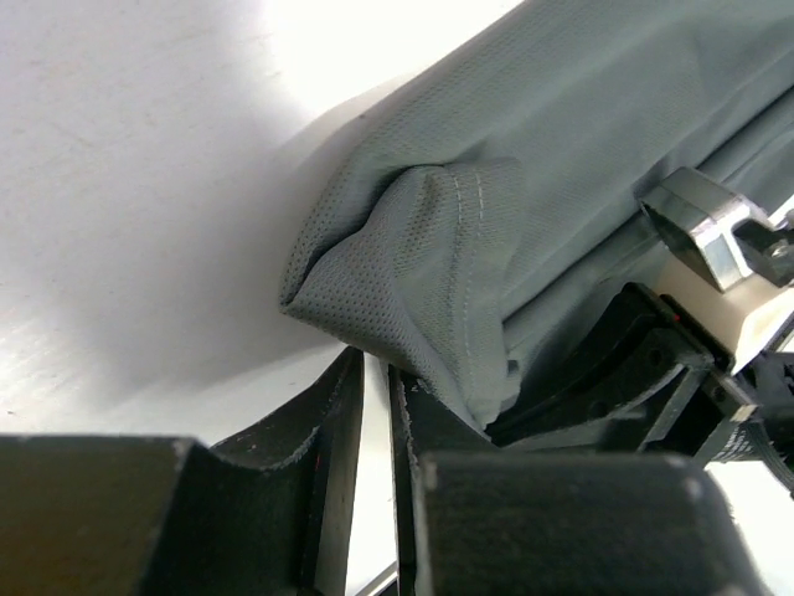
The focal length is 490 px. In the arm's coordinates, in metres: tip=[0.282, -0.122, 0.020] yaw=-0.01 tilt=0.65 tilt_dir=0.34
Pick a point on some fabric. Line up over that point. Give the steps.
Fabric: pixel (462, 236)
Where the gripper would land: (354, 335)
Error right in the picture ≈ 0.030 m
Error up in the picture ≈ 0.033 m
Picture right, in the arm's axes = (cos(yaw), sin(yaw)) = (cos(-0.01), sin(-0.01)) = (1.000, -0.010)
Picture up, in the arm's axes = (-sin(yaw), cos(yaw)) = (0.010, 1.000)
Move = error right · picture right + error up · picture up = 0.030 · (1.000, -0.010) + 0.033 · (0.010, 1.000) = (0.030, 0.033) m
Goal = tip + move = (0.282, -0.122) + (0.030, 0.033) = (0.312, -0.089) m
Distance to move = √(0.030² + 0.033²) = 0.045 m
Lined up before moving (within 0.02 m)? 0.045 ≥ 0.02, so no
